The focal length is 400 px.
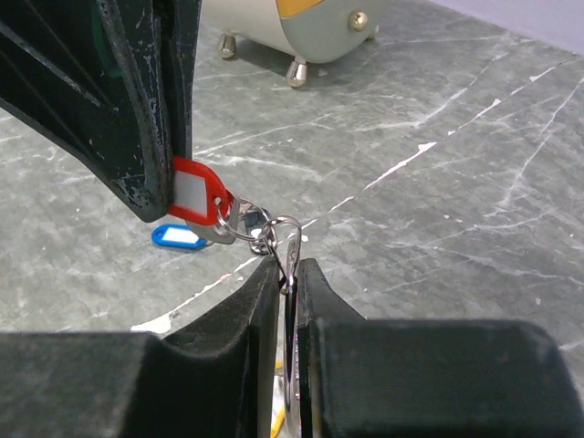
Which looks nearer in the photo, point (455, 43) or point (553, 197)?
point (553, 197)

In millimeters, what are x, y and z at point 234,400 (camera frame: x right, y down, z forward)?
(-9, 29, 64)

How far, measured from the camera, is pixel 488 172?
0.358 meters

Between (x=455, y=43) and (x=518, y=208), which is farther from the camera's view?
(x=455, y=43)

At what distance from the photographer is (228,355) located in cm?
6.1

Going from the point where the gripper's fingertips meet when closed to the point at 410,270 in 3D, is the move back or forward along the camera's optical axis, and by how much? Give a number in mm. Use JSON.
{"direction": "forward", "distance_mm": 147}

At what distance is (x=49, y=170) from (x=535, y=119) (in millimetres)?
502

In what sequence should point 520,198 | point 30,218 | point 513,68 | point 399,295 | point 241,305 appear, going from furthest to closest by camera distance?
point 513,68, point 30,218, point 520,198, point 399,295, point 241,305

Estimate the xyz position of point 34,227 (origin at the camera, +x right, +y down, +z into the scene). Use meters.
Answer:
(-0.226, 0.008, 0.354)

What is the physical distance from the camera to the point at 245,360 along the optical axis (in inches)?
2.96

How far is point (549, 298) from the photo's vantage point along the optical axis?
0.272 metres

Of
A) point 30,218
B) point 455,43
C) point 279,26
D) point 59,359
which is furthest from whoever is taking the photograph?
point 455,43

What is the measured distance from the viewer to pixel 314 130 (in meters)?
0.416

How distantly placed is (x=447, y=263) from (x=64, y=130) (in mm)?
265

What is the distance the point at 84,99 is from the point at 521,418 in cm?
12.1

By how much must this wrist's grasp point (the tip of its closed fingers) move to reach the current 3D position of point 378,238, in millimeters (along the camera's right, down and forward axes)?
(70, -2, 168)

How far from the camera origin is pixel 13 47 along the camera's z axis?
0.108 meters

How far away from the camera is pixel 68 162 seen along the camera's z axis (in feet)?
1.344

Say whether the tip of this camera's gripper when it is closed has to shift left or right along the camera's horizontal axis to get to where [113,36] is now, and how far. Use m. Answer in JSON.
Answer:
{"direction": "left", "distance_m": 0.040}

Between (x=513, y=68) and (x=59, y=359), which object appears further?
(x=513, y=68)

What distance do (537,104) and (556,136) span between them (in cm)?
5.5

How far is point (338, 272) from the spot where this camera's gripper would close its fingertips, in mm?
156

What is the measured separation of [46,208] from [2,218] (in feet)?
0.128

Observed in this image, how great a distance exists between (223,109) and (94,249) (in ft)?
0.694

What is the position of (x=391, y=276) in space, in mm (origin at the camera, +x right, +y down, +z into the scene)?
(75, 43, 294)

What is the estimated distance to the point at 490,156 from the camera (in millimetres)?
371

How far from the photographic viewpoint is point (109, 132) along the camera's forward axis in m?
0.115
